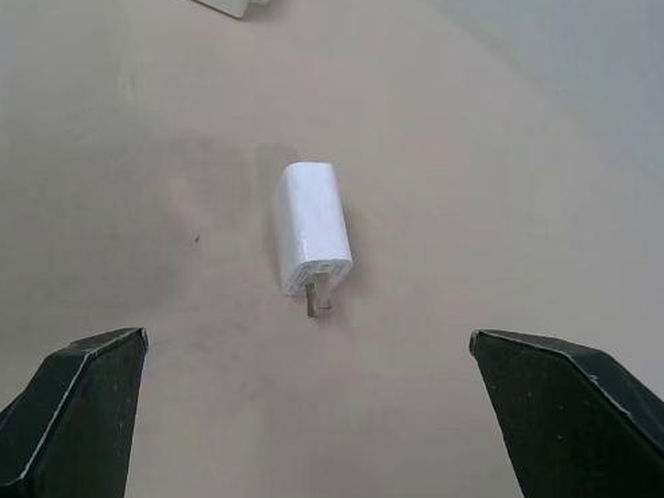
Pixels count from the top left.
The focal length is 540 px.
**how long is the white charger at x=316, y=259
(A) 7cm
(B) 4cm
(C) 2cm**
A

**What is the depth value of the white charger at x=316, y=259?
(A) 5cm
(B) 45cm
(C) 22cm
(D) 11cm**
C

